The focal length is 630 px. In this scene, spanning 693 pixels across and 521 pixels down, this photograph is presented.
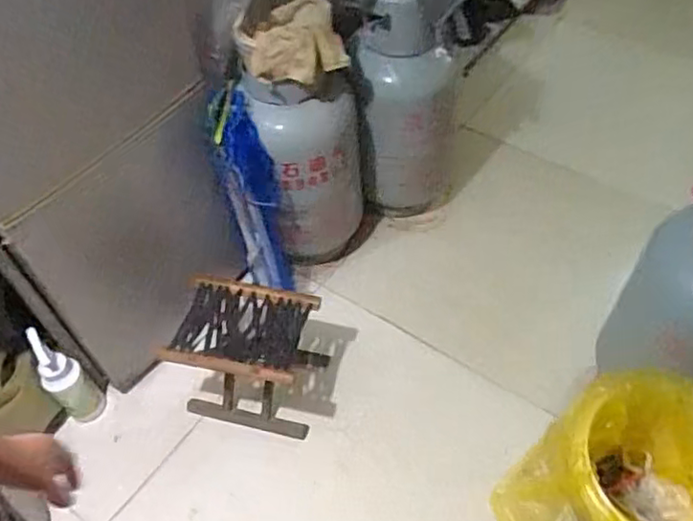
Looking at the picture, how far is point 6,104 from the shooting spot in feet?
3.010

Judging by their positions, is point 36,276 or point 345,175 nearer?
point 36,276

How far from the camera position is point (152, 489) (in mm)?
1445

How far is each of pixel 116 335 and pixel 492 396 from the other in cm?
88.6

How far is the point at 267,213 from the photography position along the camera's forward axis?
4.867 feet

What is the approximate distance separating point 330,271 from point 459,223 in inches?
16.35

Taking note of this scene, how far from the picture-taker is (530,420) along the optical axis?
4.801 feet

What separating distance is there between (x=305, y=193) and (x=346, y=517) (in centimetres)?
73.5

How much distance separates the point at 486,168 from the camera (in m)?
1.885

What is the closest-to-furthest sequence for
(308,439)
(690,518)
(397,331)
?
(690,518) < (308,439) < (397,331)

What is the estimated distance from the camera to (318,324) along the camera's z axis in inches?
65.52

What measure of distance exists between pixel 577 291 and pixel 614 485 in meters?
0.588

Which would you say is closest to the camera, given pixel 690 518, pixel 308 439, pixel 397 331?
pixel 690 518

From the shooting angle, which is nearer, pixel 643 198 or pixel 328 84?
pixel 328 84

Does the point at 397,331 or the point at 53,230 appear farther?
the point at 397,331

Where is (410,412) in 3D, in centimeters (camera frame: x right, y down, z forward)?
(15.3, 36.5, 152.4)

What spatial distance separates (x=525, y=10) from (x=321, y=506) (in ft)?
6.834

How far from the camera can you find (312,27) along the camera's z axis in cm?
127.8

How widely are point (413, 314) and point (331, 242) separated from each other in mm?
299

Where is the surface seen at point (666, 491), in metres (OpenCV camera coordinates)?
(0.614, 0.443, 1.215)

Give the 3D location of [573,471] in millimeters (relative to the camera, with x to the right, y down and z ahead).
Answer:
(382, 354, 1064)

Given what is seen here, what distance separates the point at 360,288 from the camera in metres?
1.757

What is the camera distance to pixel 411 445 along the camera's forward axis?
1.463 m
